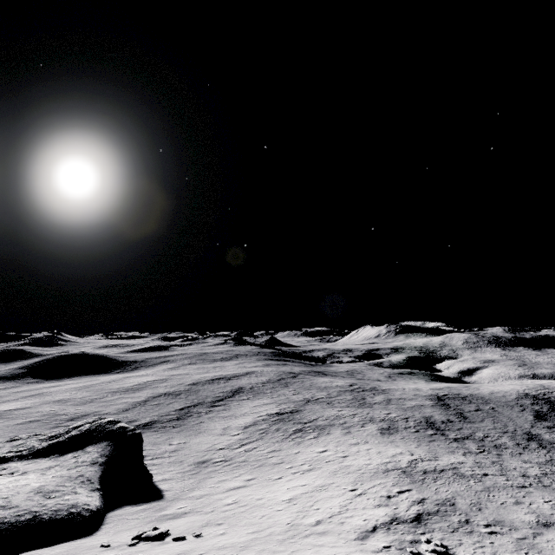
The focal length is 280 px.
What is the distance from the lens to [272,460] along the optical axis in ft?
99.2

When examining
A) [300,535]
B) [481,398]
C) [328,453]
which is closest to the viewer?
[300,535]

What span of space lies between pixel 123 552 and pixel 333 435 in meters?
28.5

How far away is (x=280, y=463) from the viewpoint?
29094 millimetres

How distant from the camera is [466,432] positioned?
37656 mm

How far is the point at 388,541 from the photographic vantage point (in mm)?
14219

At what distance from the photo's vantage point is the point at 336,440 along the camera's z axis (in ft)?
115

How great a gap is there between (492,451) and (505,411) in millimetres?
20736

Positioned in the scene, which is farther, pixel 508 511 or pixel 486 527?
pixel 508 511

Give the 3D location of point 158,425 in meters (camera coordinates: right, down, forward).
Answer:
(-20.56, 25.49, 47.84)

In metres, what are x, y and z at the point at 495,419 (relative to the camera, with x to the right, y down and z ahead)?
(33.82, 21.99, 43.03)

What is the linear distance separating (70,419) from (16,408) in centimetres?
2435

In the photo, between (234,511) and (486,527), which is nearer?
(486,527)

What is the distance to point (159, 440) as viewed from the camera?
41594 mm

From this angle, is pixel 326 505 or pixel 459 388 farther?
pixel 459 388

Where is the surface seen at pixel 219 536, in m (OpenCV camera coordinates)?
(-3.25, 14.59, 15.64)

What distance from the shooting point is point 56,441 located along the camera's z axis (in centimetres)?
3133

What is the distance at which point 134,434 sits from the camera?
31.5 metres

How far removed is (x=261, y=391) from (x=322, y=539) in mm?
53226

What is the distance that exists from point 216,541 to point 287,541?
3.86 m

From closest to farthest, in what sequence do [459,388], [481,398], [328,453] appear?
[328,453] → [481,398] → [459,388]

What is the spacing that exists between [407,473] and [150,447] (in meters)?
33.7

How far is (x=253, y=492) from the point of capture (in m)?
22.3
